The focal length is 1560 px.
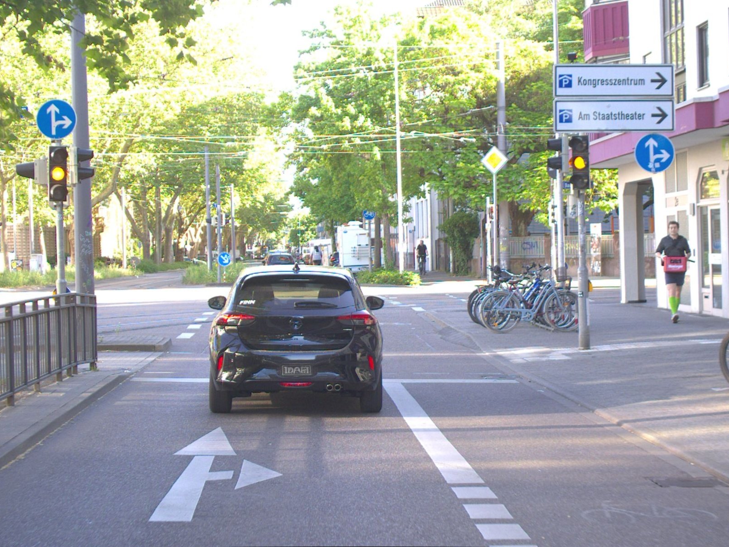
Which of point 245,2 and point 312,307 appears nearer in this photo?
point 312,307

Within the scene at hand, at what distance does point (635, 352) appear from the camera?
75.6 ft

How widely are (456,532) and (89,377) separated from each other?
10289 mm

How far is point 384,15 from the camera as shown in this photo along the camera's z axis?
68021 mm

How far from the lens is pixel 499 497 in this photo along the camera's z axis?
1010cm

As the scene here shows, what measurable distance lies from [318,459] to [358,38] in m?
58.8

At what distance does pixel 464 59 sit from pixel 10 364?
175 feet

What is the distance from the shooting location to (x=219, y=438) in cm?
1342

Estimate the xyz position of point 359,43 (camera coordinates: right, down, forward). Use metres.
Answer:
(-0.23, -10.04, 68.73)

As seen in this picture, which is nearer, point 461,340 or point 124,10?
point 124,10

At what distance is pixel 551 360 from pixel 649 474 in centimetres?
1107

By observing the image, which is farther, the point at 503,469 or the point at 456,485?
the point at 503,469

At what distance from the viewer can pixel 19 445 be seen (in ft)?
39.7

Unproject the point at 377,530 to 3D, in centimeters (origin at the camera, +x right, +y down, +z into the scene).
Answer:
(7, 146, 893)

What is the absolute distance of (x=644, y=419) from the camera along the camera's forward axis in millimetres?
14726

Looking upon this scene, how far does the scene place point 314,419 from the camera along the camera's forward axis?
15010mm

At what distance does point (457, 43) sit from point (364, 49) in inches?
156

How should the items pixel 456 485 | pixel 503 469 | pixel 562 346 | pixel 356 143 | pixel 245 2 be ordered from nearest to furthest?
pixel 456 485, pixel 503 469, pixel 245 2, pixel 562 346, pixel 356 143

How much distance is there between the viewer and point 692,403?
52.3 ft

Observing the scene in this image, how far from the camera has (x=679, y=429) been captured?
13.8 metres

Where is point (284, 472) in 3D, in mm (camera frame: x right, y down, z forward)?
(-583, 1430, 11320)

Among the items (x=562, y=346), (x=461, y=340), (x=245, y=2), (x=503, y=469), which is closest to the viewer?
(x=503, y=469)

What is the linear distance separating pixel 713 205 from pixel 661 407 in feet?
54.1
